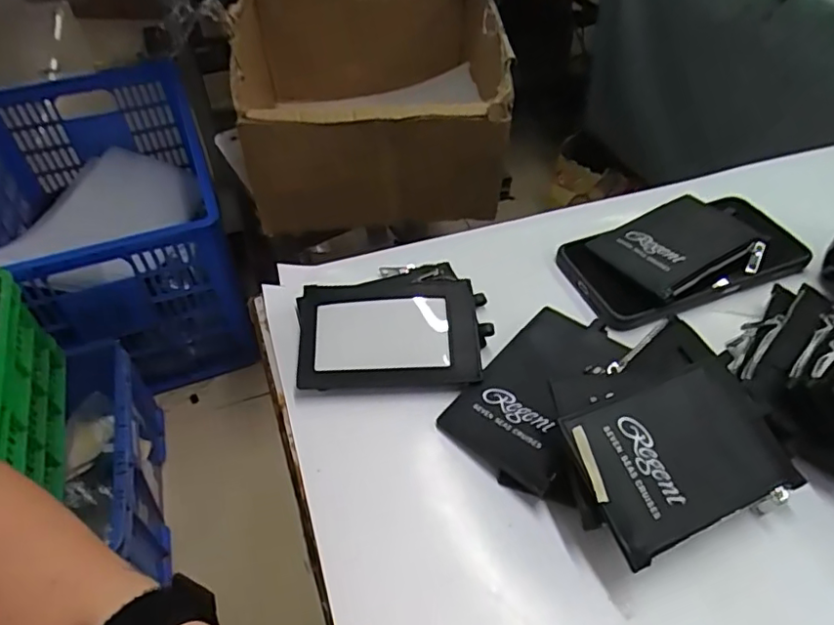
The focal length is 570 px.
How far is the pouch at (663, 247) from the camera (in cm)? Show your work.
Edges: (585, 245), (762, 237)
Real size ≈ 12.7 cm
Size in the image = sqrt((762 - 585)^2 + (245 - 237)^2) = 177 px
Depth = focal length * real size / size in the image = 570 * 12.7 / 177 = 40.9 cm
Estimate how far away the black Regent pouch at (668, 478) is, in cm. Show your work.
Edges: (594, 496), (760, 409)
Real size ≈ 9.3 cm
Size in the image = sqrt((760 - 594)^2 + (496 - 409)^2) = 187 px
Depth = focal length * real size / size in the image = 570 * 9.3 / 187 = 28.3 cm
